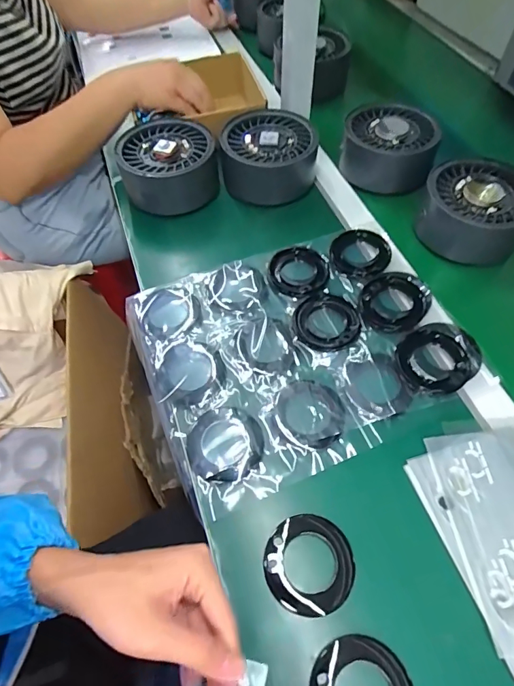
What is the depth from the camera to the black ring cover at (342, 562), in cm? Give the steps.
Opposite edges: (308, 514), (308, 617)
Actual size across the line of sight: about 9.1 cm
Apparent size = 617 - 514 = 103 px
Focal length: about 410 px
Depth = focal length * actual size / apparent size = 410 * 9.1 / 103 = 36.2 cm
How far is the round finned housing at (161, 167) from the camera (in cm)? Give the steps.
Opposite edges: (116, 164), (218, 165)
Actual size across the line of sight: about 15.3 cm
Apparent size = sqrt((218 - 116)^2 + (165 - 164)^2) = 102 px
Depth = focal length * actual size / apparent size = 410 * 15.3 / 102 = 61.5 cm
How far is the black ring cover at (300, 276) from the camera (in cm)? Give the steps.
Opposite edges: (267, 271), (329, 271)
Actual size across the line of sight: about 7.9 cm
Apparent size = 329 - 267 = 62 px
Depth = focal length * actual size / apparent size = 410 * 7.9 / 62 = 52.2 cm
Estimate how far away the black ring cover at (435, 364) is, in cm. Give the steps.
Opposite edges: (394, 358), (482, 358)
Actual size across the line of sight: about 9.7 cm
Apparent size = 482 - 394 = 88 px
Depth = focal length * actual size / apparent size = 410 * 9.7 / 88 = 45.2 cm
